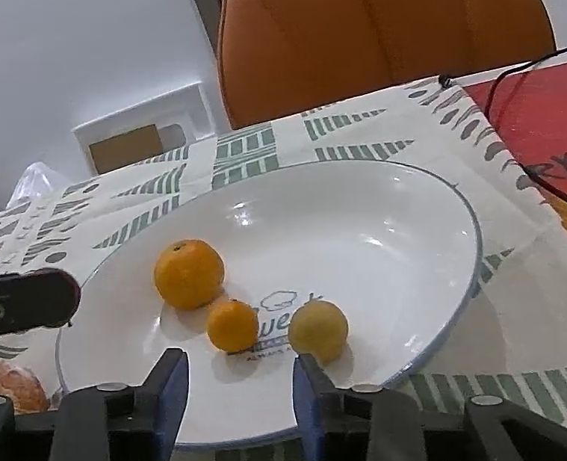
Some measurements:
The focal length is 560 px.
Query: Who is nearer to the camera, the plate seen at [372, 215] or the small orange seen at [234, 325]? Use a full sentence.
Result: Looking at the plate seen at [372, 215] and the small orange seen at [234, 325], what sits nearer the lens is the small orange.
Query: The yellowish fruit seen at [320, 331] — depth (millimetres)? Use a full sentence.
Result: The camera sees the yellowish fruit seen at [320, 331] at a depth of 229 mm.
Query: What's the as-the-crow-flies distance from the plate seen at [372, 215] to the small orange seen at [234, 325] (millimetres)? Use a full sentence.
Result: From the plate seen at [372, 215] to the small orange seen at [234, 325] it is 100 mm.
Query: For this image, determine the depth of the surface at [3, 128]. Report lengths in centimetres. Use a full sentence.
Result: The surface at [3, 128] appears at a camera distance of 174.8 cm.
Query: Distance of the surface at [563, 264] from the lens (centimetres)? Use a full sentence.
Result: From the lens, the surface at [563, 264] is about 22.6 cm away.
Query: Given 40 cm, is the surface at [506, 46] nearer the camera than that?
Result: No.
